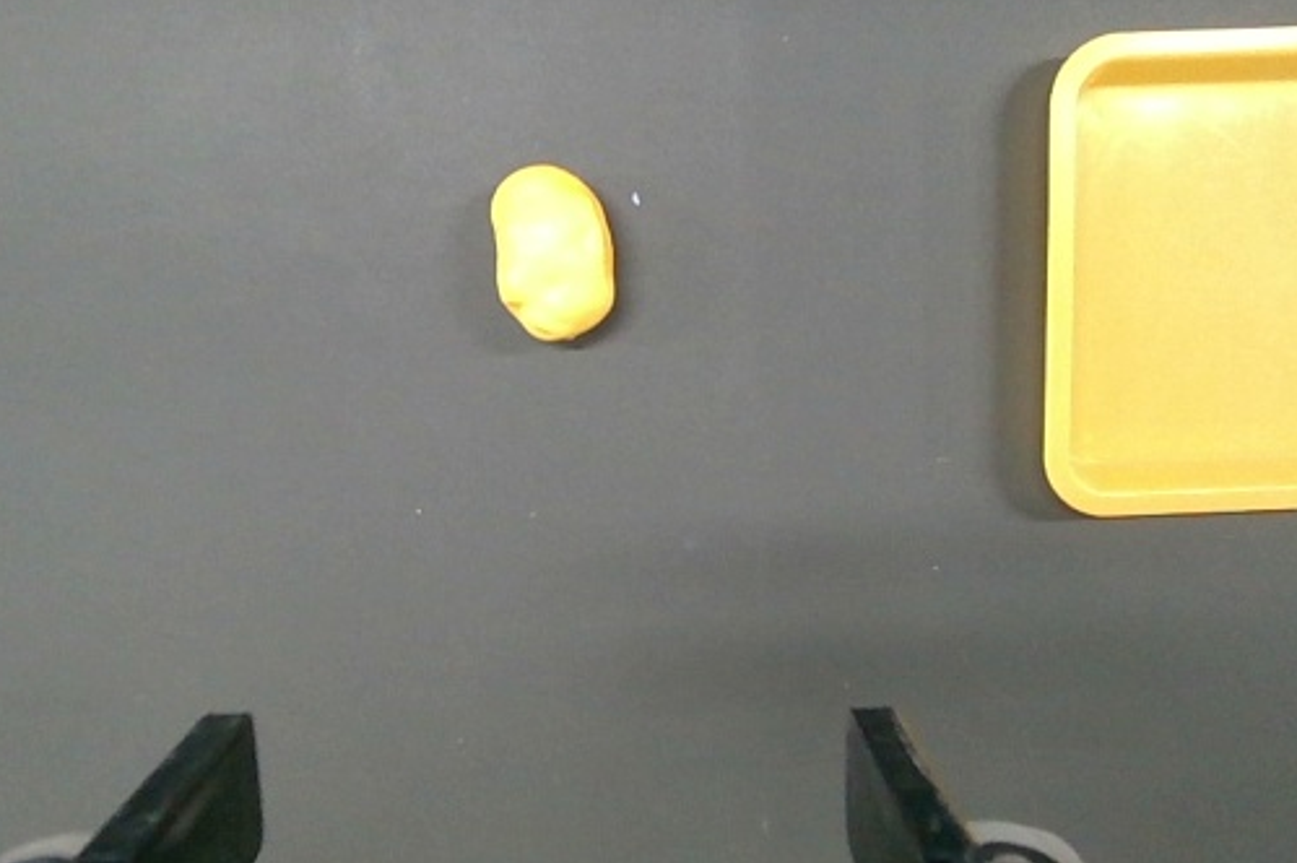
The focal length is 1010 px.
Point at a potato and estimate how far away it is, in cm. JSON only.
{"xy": [552, 253], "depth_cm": 52.7}
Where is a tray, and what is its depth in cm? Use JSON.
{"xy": [1246, 282], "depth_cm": 57.2}
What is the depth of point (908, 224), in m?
0.572
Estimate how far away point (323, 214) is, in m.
0.572
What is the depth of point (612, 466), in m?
0.591
